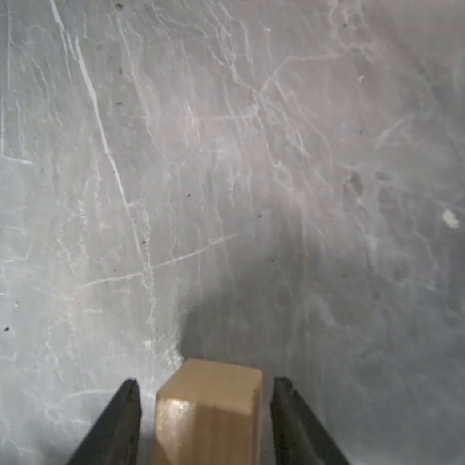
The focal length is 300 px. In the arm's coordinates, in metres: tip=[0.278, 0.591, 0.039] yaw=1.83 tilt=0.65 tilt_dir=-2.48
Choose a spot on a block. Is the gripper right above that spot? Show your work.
Block: at (206, 428)
Spot straight below the gripper: (198, 396)
Error right in the image ≈ 0.005 m
Error up in the image ≈ -0.004 m
Image right, in the arm's axes = (cos(yaw), sin(yaw)) = (cos(1.83), sin(1.83)) = (-0.256, 0.967)
Image up, in the arm's axes = (-sin(yaw), cos(yaw)) = (-0.967, -0.256)
Move = error right × image right + error up × image up = 0.005 × (-0.256, 0.967) + (-0.004) × (-0.967, -0.256) = (0.003, 0.006) m
Goal = tip + move = (0.278, 0.591) + (0.003, 0.006) = (0.281, 0.597) m
Distance to move = √(0.003² + 0.006²) = 0.007 m
Lined up (within 0.02 m)? 0.007 < 0.02, so yes
